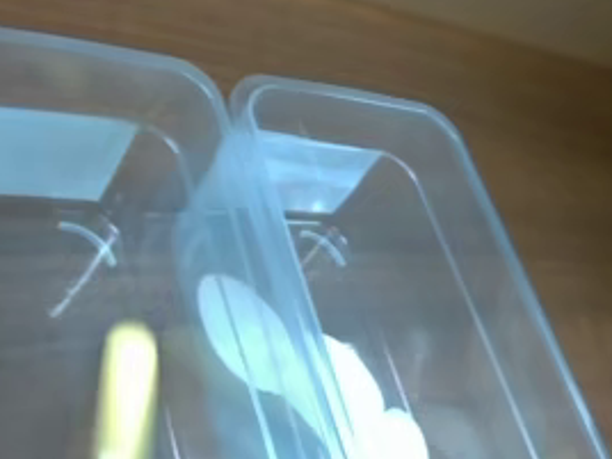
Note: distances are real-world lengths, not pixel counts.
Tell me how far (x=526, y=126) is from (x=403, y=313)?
283mm

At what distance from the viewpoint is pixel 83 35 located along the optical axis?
0.418 metres

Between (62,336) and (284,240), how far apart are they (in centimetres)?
11.1

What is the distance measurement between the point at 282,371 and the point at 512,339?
0.360 feet

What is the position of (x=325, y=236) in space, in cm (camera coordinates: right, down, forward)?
(1.1, 0.4, 42.9)

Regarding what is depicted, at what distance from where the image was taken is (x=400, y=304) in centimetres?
43.1

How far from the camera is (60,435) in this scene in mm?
294

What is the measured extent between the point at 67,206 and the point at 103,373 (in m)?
0.080

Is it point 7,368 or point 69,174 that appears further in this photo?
point 69,174

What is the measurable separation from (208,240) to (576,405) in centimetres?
18.0

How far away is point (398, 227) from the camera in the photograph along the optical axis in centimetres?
40.7

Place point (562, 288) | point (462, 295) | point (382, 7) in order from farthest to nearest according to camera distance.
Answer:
1. point (382, 7)
2. point (562, 288)
3. point (462, 295)

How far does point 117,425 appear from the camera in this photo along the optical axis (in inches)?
12.11

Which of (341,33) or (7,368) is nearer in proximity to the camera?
(7,368)

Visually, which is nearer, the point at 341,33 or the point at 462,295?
the point at 462,295

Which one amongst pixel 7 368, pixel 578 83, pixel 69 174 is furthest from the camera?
pixel 578 83

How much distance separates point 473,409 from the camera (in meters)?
0.423

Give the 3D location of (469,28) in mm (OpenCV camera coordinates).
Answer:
(148, -182, 676)

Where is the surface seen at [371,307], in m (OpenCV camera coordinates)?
(0.037, 0.045, 0.422)

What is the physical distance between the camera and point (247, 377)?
34.5 centimetres

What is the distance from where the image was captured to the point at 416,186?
393 millimetres

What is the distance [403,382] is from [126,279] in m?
0.161

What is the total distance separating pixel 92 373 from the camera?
31.5 centimetres
